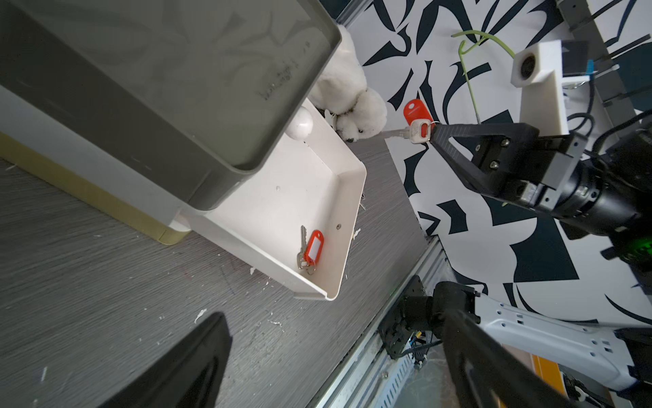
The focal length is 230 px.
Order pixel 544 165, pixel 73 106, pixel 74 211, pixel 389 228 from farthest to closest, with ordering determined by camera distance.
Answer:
pixel 389 228 > pixel 74 211 > pixel 544 165 > pixel 73 106

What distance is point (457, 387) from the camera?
86 millimetres

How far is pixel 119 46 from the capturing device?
99 millimetres

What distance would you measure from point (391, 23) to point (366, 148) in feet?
1.249

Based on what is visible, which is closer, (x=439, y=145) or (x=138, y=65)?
(x=138, y=65)

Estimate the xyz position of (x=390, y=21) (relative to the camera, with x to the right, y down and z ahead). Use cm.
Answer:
(17.6, -49.7, 69.0)

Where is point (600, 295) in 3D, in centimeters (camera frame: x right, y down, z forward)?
(64.4, 22.4, 54.5)

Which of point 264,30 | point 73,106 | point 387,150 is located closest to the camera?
point 73,106

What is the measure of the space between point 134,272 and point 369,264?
0.391m

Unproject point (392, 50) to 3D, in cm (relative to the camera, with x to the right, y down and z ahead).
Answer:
(18.6, -42.3, 70.8)

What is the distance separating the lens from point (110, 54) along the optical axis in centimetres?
9.5

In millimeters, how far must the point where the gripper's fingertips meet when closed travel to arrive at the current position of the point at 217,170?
90

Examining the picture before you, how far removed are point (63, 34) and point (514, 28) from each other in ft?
2.449

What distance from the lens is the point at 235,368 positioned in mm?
274

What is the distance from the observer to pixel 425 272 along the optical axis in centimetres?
63.7

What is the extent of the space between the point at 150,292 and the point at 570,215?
435mm

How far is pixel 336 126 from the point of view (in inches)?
20.88

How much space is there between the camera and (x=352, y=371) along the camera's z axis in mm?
386

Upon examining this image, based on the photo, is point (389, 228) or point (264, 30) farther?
point (389, 228)

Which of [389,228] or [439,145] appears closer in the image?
[439,145]

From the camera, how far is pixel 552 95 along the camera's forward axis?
0.662 feet

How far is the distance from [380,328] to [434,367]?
0.217 meters

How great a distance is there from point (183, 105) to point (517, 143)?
10.09 inches

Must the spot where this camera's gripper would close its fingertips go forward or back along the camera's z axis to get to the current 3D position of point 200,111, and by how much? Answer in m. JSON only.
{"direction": "forward", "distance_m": 0.021}

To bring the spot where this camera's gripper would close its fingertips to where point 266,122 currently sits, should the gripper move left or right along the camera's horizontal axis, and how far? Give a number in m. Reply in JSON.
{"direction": "left", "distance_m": 0.042}

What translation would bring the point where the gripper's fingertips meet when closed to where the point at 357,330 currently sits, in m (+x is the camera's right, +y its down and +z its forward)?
(0.047, 0.182, 0.325)

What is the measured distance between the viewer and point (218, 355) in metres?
0.093
